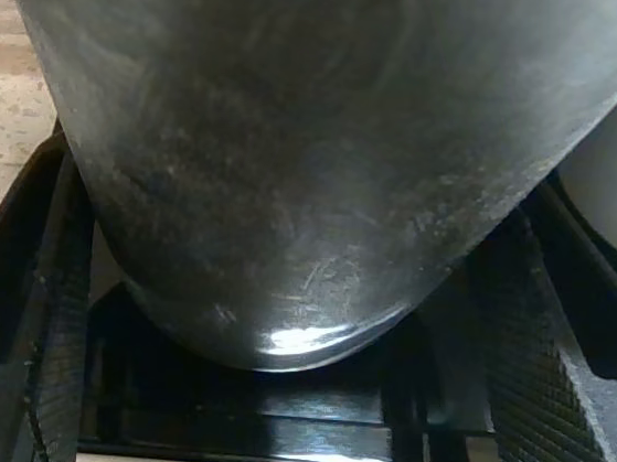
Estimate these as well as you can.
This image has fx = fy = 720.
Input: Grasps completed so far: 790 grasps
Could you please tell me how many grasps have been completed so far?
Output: So far, 790 grasps have been completed.
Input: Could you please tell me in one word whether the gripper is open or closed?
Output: Open
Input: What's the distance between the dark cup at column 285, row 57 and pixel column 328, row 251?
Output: roughly 32mm
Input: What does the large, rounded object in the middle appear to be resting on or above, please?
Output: A glossy black surface
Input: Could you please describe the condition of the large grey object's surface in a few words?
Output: Scuffed and scratched
